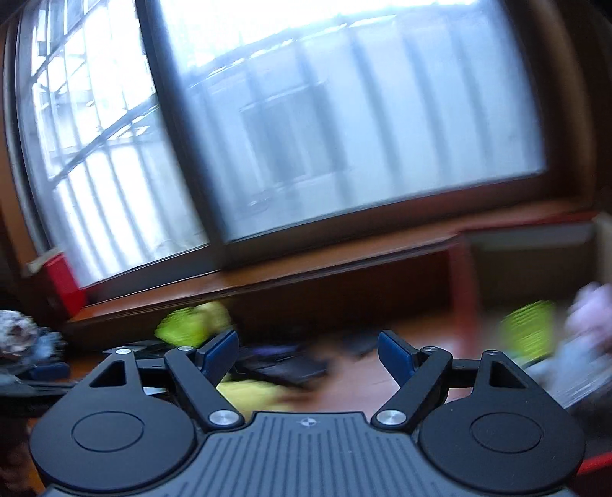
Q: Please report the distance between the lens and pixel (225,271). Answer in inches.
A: 21.1 inches.
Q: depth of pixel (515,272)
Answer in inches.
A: 12.9 inches.
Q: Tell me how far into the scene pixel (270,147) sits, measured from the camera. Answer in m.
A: 0.589 metres.
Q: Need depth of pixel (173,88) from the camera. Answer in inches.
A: 17.0 inches.
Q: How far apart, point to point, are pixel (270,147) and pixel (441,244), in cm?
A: 41.5 centimetres.
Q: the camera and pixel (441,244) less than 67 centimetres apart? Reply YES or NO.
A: YES.
